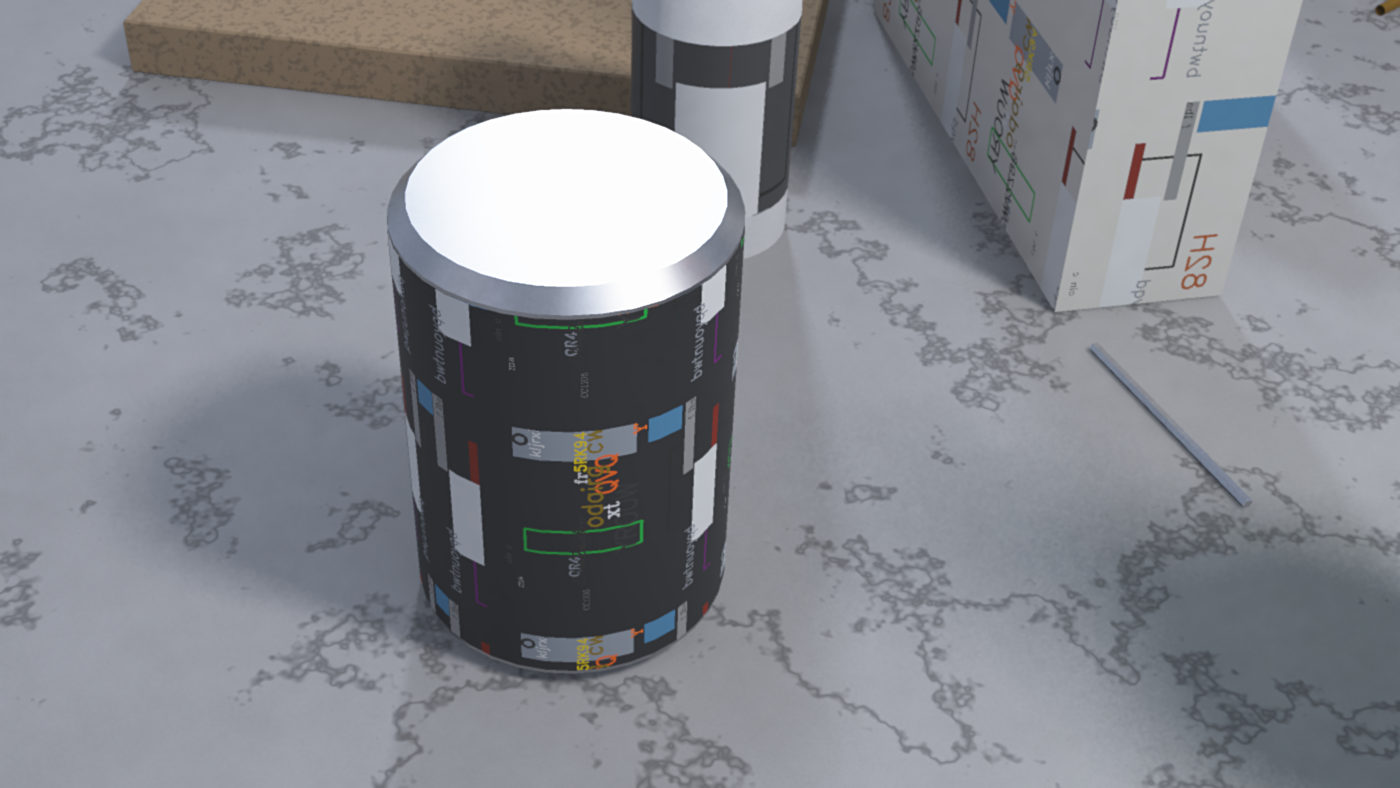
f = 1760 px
Which is nearer to us in this shot, the can near column 568, row 383 or the surface at column 1384, row 202? Reply in plain English.

Should be the can near column 568, row 383.

Find the depth of the surface at column 255, row 642. Reply in plain English.

Roughly 0.410 metres from the viewpoint.

For this image, is the surface at column 869, row 448 less than 0.9 metres away from the camera? Reply YES or NO.

YES.

Find the depth of the surface at column 661, row 433. Reply in plain English.

Roughly 0.363 metres from the viewpoint.

The surface at column 342, row 58 or the surface at column 613, row 503, which one's closer? Reply in plain English.

Pretty sure it's the surface at column 613, row 503.

